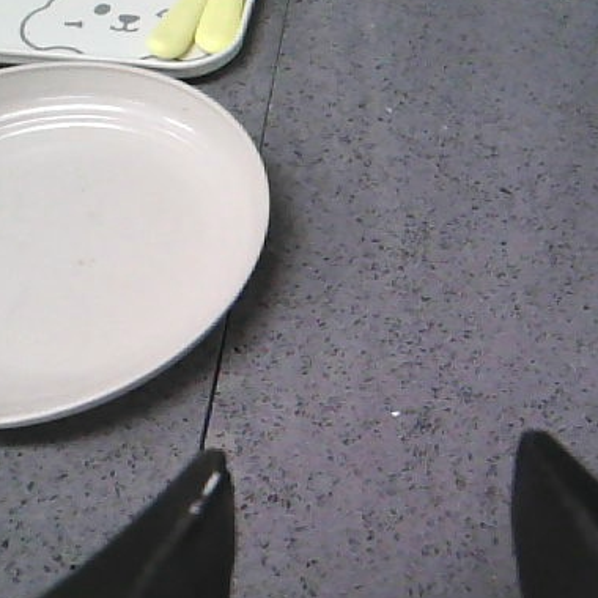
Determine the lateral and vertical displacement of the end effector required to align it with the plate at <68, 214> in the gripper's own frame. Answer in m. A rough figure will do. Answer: 0.14 m to the left / 0.02 m down.
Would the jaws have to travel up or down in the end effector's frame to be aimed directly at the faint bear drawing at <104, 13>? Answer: Up.
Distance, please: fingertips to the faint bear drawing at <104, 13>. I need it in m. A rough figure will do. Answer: Roughly 0.41 m.
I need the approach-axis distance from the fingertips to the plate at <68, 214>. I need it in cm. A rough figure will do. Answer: Roughly 25 cm.
